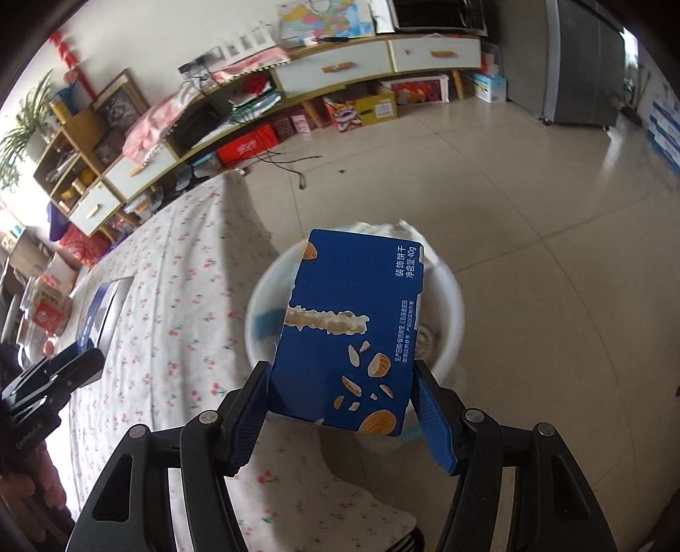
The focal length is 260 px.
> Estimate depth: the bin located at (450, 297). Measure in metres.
0.202
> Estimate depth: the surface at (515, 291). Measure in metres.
0.480
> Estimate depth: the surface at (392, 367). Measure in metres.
0.102
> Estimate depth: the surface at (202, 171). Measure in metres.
0.984
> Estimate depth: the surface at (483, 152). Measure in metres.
0.716
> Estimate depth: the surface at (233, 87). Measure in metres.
0.801
